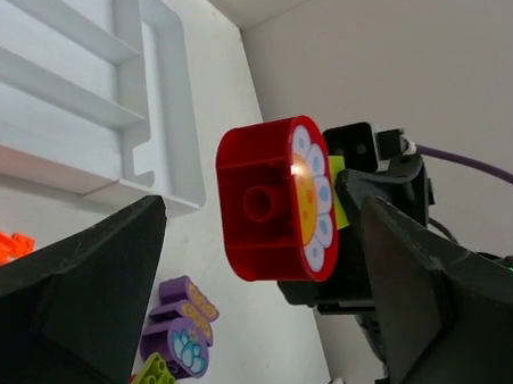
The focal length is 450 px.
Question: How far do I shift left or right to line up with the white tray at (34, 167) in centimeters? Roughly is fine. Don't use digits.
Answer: seventeen centimetres to the left

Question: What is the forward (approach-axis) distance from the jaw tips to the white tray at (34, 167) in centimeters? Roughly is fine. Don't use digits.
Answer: eleven centimetres

